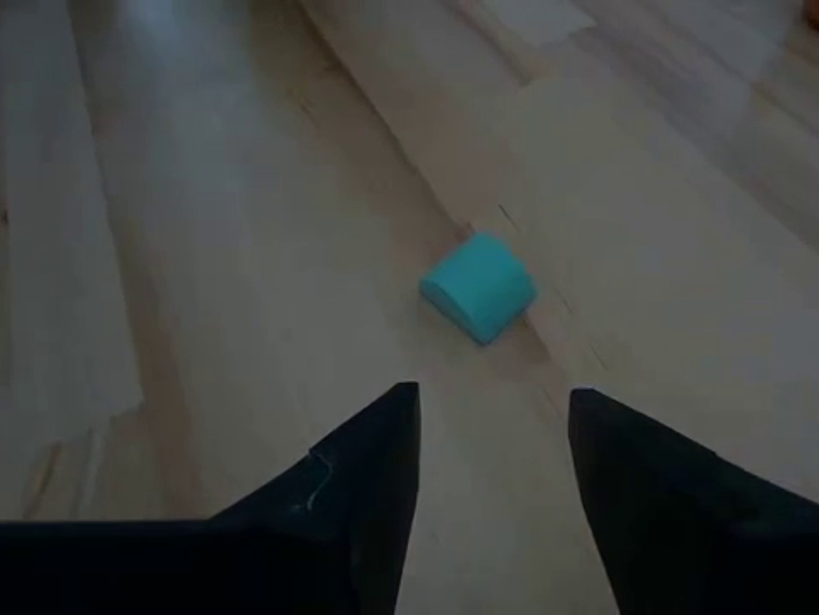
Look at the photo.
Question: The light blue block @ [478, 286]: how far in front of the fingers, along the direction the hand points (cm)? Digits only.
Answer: 9.4

